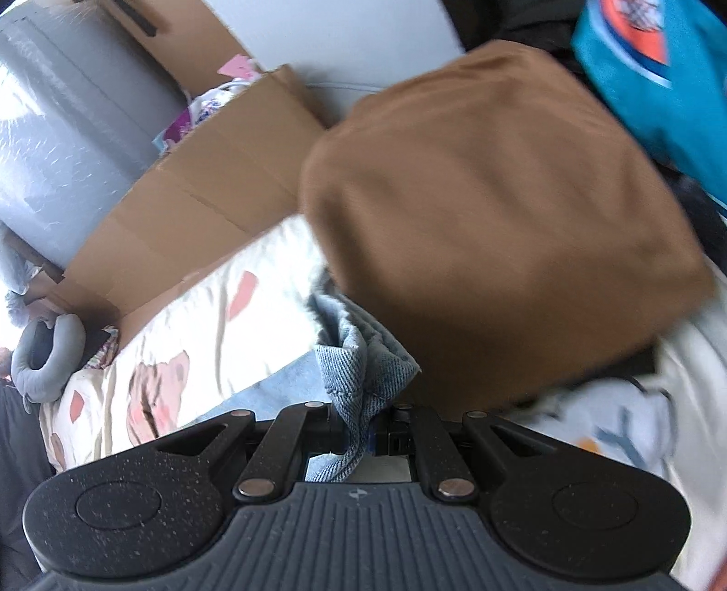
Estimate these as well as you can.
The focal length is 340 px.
- the brown folded garment seen at [492, 217] observed depth: 7.5 inches
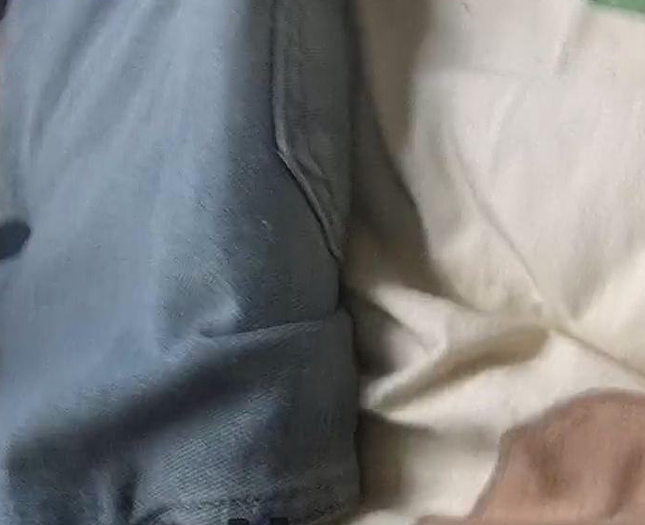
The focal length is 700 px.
- the spot at pixel [162, 275] observed depth: 6.9 inches
